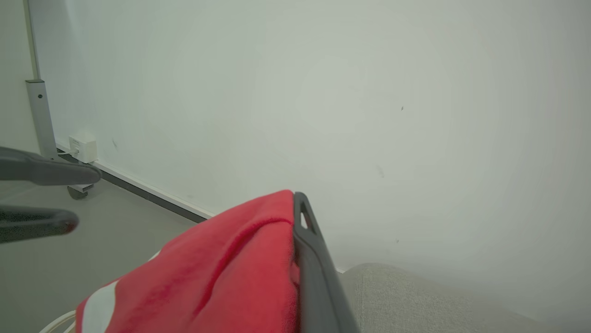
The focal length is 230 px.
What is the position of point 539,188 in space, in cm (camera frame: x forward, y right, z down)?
(48.6, 56.6, 0.9)

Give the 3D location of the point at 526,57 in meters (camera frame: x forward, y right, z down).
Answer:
(0.410, 0.458, -0.252)

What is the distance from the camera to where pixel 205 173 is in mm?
756

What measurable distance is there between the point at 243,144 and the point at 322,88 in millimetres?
277

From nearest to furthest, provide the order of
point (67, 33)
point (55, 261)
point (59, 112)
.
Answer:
point (55, 261) → point (67, 33) → point (59, 112)

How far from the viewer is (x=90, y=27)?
0.67 metres

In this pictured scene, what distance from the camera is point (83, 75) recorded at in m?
0.75

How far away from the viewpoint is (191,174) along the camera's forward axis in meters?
0.78

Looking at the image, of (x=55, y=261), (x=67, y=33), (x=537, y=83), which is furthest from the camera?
(x=67, y=33)

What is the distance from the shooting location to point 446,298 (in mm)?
369

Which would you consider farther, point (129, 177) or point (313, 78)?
point (129, 177)

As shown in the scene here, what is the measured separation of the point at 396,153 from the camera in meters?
0.55

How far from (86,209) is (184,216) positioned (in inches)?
12.72

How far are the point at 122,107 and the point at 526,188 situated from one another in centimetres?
118.8

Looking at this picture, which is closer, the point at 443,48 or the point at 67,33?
the point at 443,48

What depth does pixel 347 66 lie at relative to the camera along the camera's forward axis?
0.52 metres

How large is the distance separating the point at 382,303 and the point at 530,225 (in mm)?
480

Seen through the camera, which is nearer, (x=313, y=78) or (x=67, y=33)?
(x=313, y=78)

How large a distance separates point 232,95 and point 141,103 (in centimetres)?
34.3

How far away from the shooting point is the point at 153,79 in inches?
26.62

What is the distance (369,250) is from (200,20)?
2.601 feet

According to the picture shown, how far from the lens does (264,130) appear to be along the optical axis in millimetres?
634

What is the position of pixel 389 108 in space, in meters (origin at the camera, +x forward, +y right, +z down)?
(0.521, 0.224, -0.178)
